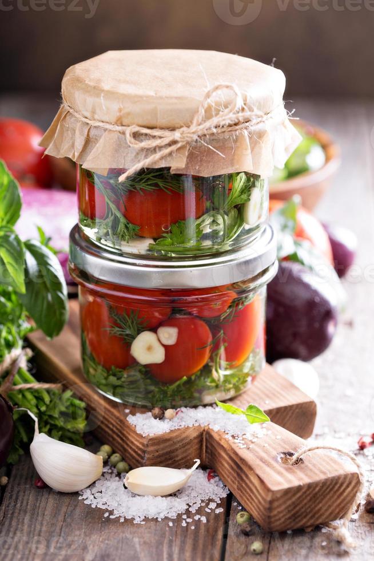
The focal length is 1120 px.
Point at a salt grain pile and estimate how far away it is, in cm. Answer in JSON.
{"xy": [155, 506], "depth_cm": 44.3}
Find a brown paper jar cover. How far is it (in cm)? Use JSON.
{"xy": [171, 109], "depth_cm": 41.5}
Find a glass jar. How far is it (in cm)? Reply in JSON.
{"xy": [171, 322], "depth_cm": 45.2}
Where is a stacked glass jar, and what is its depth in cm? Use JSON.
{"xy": [170, 225], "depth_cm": 43.5}
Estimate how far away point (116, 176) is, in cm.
43.6
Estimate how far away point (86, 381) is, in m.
0.496
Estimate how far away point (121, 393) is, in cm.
47.6
